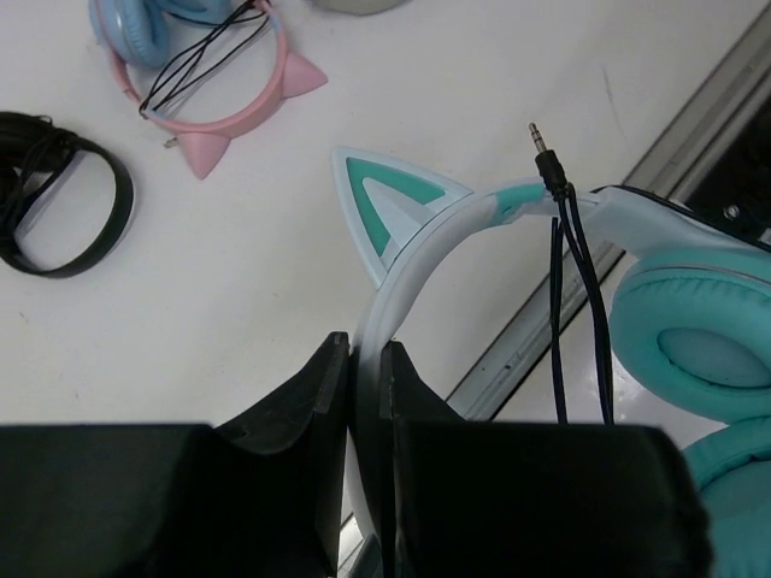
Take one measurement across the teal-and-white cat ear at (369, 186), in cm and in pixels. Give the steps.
Real size ≈ 4.0 cm
Opposite edges: (334, 152), (417, 233)
Apparent size = √((417 - 334)² + (233 - 152)²) = 116 px
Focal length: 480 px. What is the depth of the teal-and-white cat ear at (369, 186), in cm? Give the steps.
Depth = focal length × real size / apparent size = 480 × 4.0 / 116 = 16.6 cm
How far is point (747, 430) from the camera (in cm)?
17.6
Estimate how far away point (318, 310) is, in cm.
45.3
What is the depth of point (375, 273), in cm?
14.4
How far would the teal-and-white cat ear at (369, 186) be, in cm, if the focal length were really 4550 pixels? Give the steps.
Depth = focal length × real size / apparent size = 4550 × 4.0 / 116 = 156.9 cm
